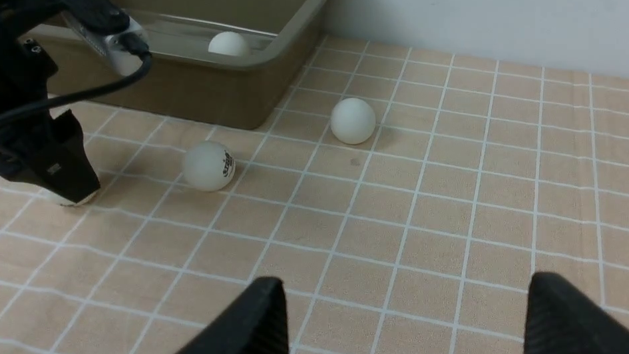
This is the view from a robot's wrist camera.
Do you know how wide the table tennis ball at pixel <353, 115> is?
3.9 cm

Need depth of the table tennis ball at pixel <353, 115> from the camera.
51.0 cm

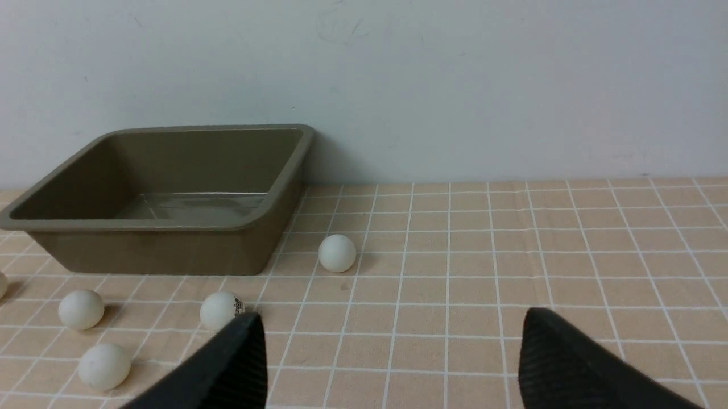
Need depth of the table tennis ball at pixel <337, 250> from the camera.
52.8 cm

